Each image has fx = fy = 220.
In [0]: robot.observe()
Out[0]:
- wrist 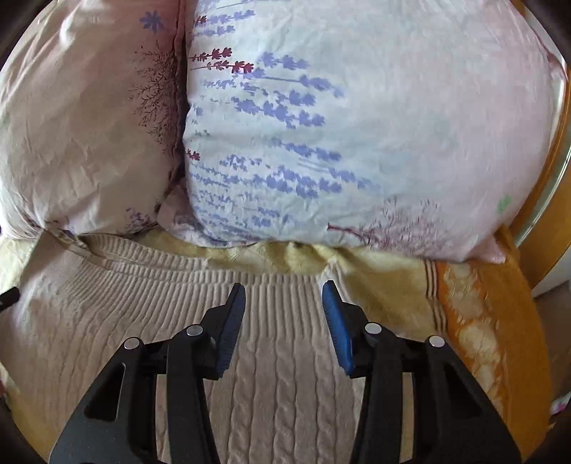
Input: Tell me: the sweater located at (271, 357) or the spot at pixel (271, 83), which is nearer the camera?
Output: The spot at pixel (271, 83).
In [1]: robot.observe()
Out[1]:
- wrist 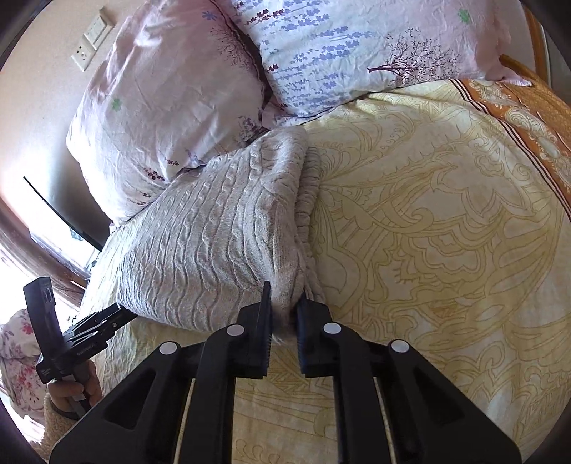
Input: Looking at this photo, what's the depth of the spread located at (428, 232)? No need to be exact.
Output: 12 cm.
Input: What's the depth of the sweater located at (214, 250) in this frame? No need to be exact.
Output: 14 cm.
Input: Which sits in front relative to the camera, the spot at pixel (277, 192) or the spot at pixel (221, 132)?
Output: The spot at pixel (277, 192).
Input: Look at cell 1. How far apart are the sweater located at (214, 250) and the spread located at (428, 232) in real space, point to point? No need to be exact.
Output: 14 cm.
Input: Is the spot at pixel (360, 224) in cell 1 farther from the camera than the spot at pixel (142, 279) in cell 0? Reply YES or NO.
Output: NO.
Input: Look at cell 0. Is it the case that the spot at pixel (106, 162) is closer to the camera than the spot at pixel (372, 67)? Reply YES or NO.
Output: NO.
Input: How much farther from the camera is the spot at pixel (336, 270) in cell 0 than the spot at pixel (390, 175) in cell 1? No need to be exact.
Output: 4 cm.
